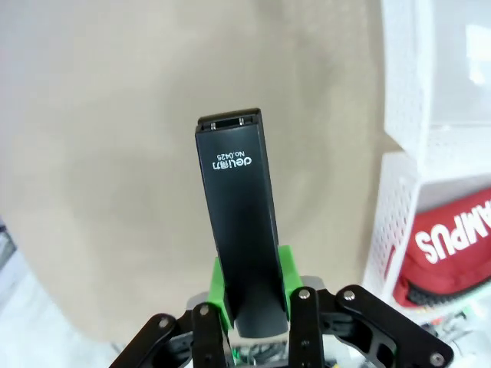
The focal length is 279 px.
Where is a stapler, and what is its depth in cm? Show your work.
Location: (238, 222)
Edges: (212, 230), (274, 220)
Size in pixels = √((274 − 212)² + (230 − 220)²) = 63 px
True size ≈ 2.7 cm
Distance from the camera = focal length × true size / size in pixels = 279 × 2.7 / 63 = 12.0 cm
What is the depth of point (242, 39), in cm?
18.9
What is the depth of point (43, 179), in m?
0.233
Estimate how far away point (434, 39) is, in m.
0.184
